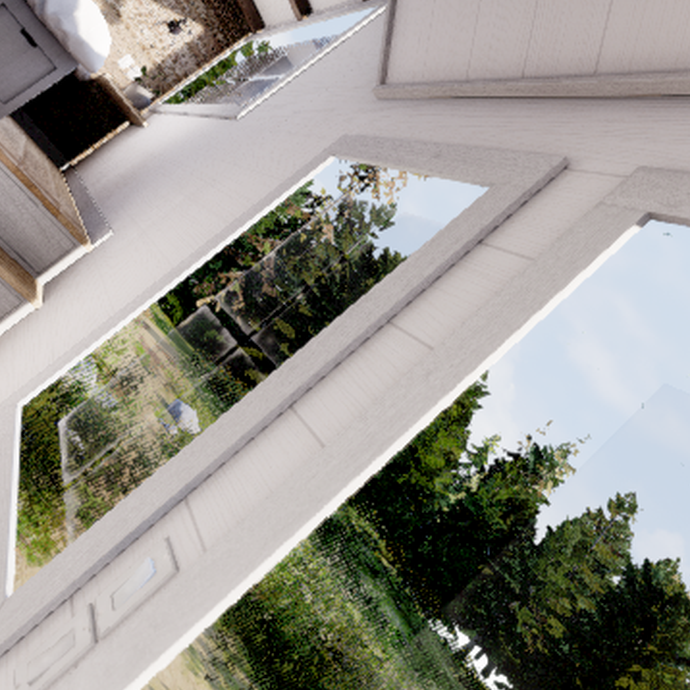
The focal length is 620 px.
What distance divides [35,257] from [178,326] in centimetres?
5123

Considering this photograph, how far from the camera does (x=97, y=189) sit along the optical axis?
3.87m

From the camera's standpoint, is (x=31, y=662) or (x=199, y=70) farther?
(x=199, y=70)

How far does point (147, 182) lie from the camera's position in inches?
126

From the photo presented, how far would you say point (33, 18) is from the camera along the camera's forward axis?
10.9 feet

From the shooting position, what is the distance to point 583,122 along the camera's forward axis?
3.95 ft

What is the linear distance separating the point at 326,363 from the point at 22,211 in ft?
6.84

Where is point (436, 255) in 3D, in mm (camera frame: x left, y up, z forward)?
(-169, 161, 1096)

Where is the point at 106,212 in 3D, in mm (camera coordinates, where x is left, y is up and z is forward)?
(1160, 653, 3153)

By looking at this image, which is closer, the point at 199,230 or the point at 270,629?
the point at 199,230

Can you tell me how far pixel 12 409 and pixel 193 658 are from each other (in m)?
6.95

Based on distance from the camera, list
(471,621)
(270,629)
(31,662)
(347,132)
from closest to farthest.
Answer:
(31,662) → (347,132) → (270,629) → (471,621)

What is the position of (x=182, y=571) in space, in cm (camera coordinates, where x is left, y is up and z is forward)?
(22, -32, 89)

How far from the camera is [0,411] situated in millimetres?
1740

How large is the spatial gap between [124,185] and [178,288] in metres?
51.0

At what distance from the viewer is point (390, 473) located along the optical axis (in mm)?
56361

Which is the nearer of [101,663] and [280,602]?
[101,663]

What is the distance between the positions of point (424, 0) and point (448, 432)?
52.4 m

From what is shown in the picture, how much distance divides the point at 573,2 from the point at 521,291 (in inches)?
32.6

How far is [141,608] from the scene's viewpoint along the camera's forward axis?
0.88 metres

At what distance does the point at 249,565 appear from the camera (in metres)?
0.80

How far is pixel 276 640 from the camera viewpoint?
9974 millimetres

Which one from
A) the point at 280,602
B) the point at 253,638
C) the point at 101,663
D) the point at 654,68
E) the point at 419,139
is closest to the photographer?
the point at 101,663
